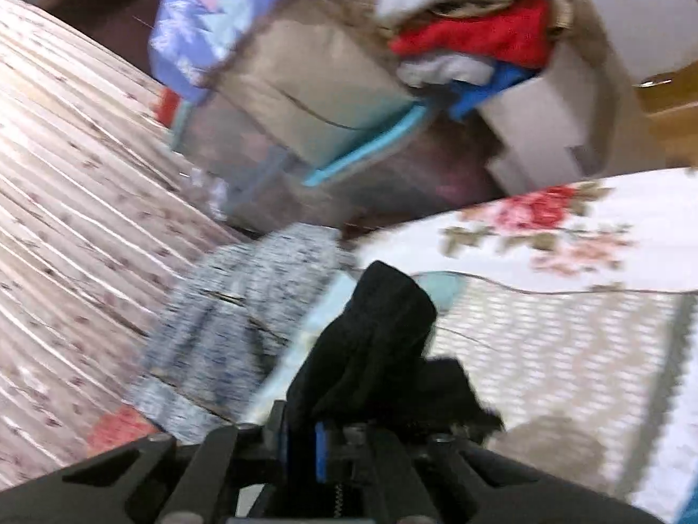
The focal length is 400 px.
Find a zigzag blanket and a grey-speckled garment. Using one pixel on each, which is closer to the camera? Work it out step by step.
Zigzag blanket: at (574, 346), depth ≈ 26.6 cm
Grey-speckled garment: at (233, 314), depth ≈ 69.3 cm
Comparison: 26.6 < 69.3
Closer to the camera: zigzag blanket
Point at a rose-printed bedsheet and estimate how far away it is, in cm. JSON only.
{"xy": [548, 218], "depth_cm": 37.1}
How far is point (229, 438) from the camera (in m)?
0.09
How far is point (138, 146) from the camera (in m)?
1.09
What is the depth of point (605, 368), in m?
0.23
